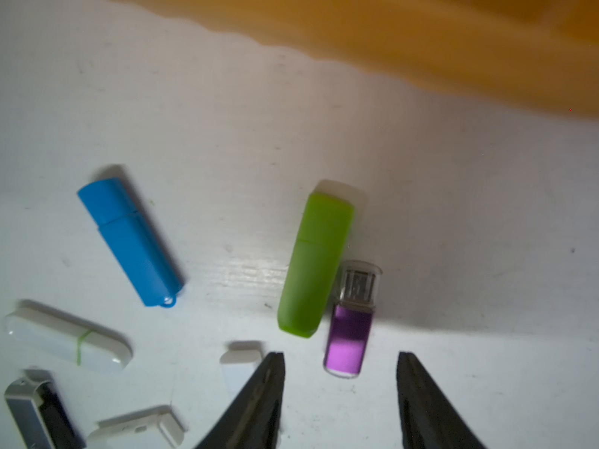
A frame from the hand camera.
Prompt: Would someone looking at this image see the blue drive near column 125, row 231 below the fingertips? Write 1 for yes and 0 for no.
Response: 0

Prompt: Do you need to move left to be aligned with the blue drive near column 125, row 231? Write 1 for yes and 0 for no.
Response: 1

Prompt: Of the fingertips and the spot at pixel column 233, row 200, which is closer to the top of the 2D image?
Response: the spot at pixel column 233, row 200

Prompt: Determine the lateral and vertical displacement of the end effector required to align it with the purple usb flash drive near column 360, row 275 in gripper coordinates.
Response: 0.010 m to the right and 0.025 m up

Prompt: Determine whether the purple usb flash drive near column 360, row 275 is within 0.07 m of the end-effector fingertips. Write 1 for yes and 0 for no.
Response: 1

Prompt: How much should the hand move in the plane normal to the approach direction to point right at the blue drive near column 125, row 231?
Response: 0.082 m to the left and 0.041 m up

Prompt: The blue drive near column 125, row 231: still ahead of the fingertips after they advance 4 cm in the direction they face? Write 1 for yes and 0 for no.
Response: 0

